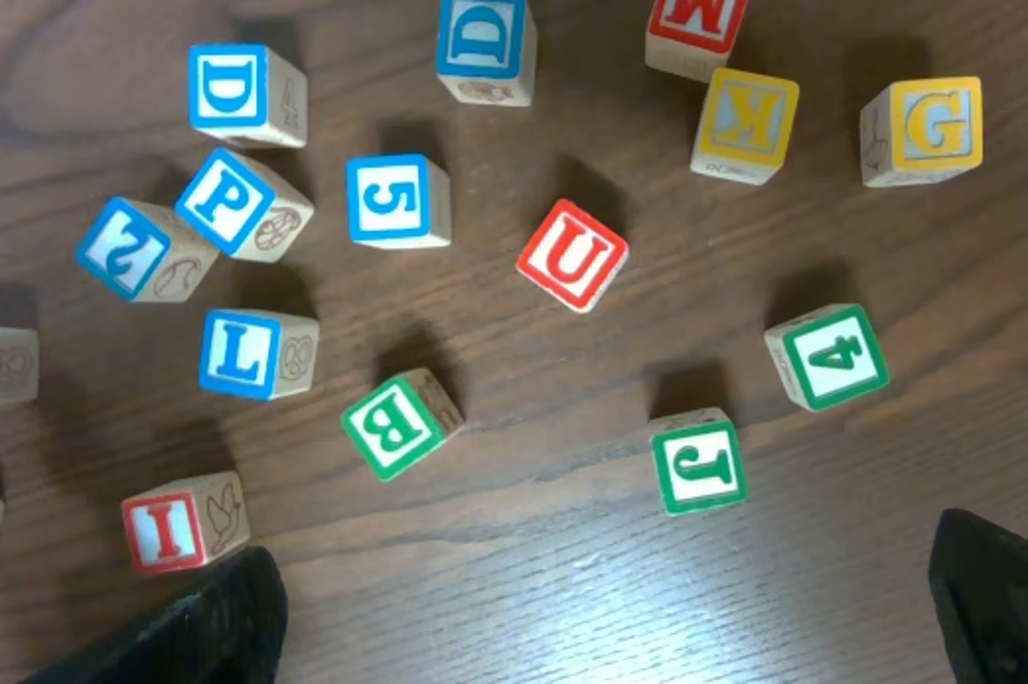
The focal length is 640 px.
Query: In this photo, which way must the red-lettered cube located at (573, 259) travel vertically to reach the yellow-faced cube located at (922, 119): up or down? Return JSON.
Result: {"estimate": "up"}
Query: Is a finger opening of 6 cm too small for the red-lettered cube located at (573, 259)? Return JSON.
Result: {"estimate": false}
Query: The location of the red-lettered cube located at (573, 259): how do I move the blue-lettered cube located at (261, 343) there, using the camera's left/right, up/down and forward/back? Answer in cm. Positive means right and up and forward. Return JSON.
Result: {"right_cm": 11.6, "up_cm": 3.0, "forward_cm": -1.0}
